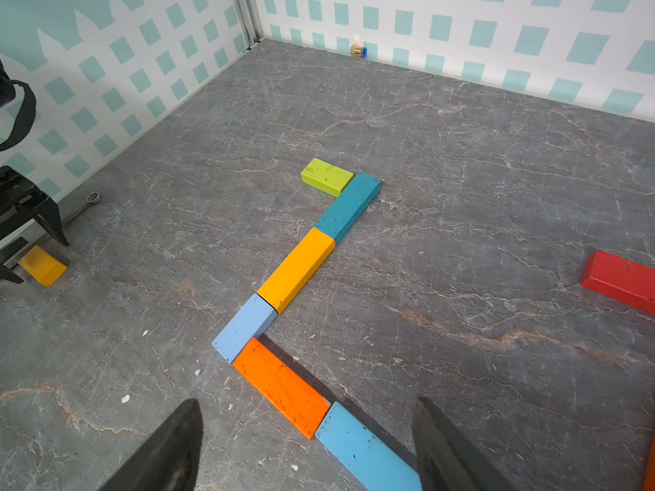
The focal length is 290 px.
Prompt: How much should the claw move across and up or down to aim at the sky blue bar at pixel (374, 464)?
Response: right 5 centimetres, down 13 centimetres

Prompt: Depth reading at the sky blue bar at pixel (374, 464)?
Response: about 21 centimetres

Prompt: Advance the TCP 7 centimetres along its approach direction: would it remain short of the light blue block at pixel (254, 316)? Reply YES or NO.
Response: YES

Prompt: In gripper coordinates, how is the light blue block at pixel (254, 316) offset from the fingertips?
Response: left 5 centimetres, down 9 centimetres, forward 16 centimetres

